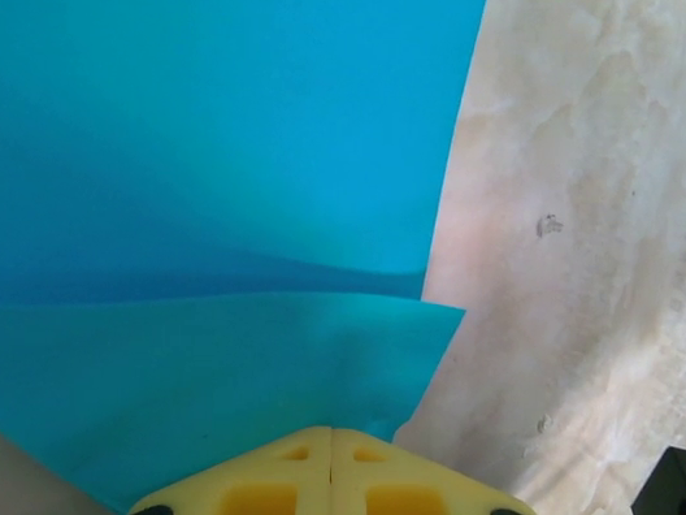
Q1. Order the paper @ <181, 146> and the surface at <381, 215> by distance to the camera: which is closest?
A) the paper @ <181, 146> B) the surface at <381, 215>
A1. A

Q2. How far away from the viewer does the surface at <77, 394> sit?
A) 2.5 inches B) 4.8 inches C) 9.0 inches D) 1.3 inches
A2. A

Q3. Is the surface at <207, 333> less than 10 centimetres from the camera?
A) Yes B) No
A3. A

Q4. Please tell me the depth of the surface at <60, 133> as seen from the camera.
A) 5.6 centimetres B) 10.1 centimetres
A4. A

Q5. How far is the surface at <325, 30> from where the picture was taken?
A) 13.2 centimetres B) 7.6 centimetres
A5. B

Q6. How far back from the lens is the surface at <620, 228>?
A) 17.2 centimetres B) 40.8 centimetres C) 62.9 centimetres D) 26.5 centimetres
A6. A

